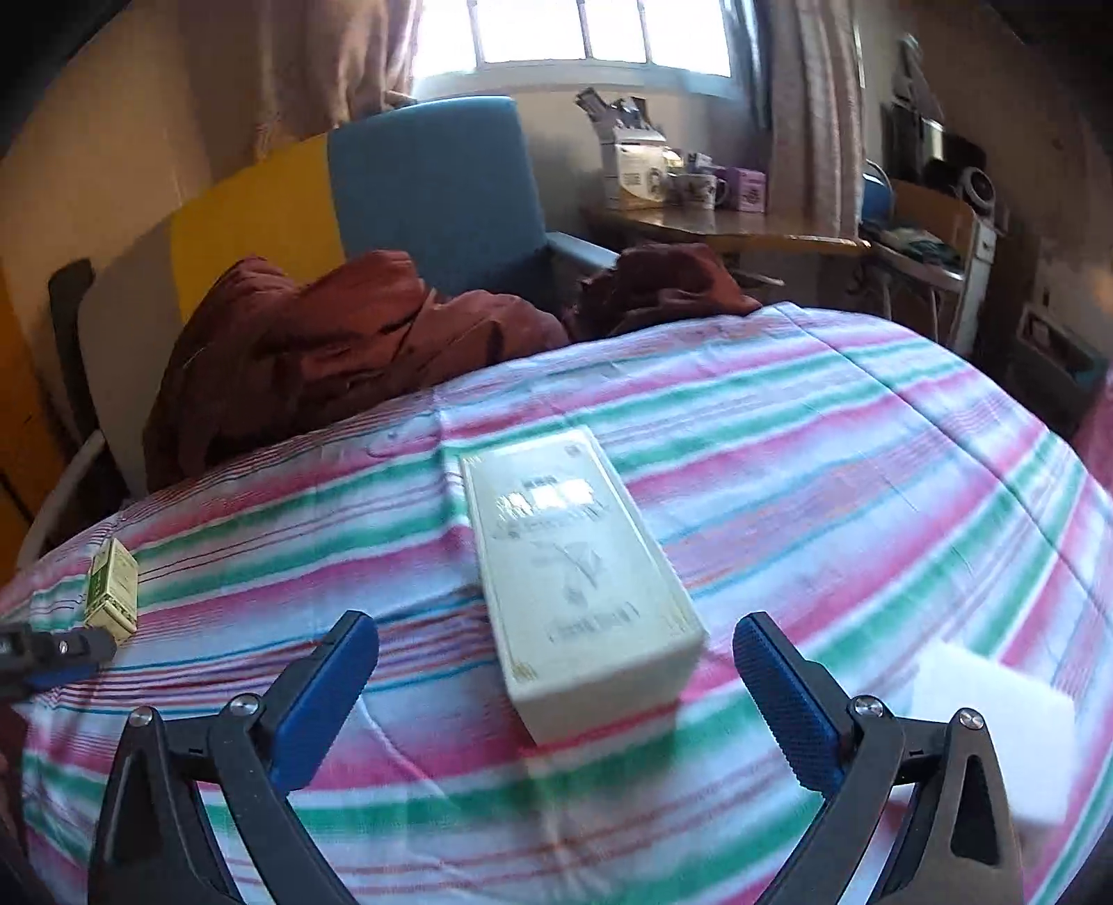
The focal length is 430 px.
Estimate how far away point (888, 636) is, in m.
0.124
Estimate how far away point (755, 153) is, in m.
0.901
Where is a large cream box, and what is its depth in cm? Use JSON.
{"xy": [600, 636], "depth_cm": 9.9}
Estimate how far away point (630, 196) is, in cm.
82.2
